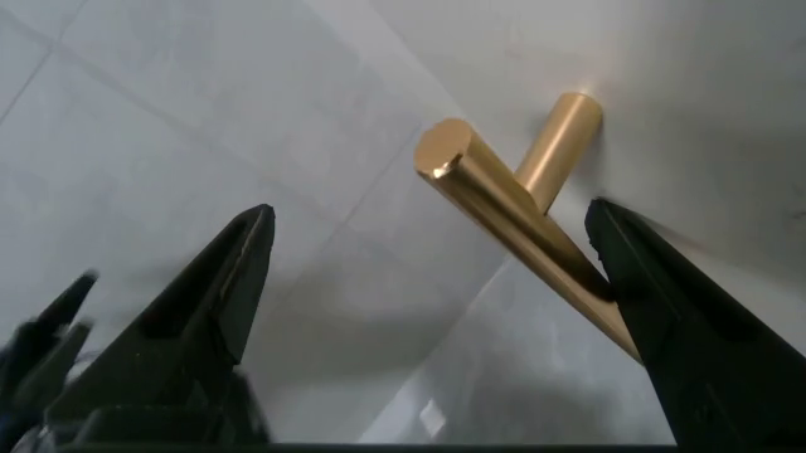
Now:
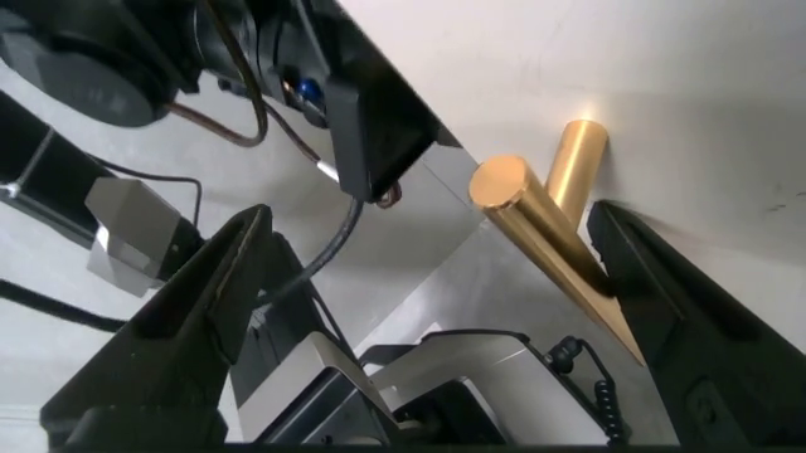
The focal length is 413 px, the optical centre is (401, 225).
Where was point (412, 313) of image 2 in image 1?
[403, 412]
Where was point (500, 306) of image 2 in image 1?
[494, 404]
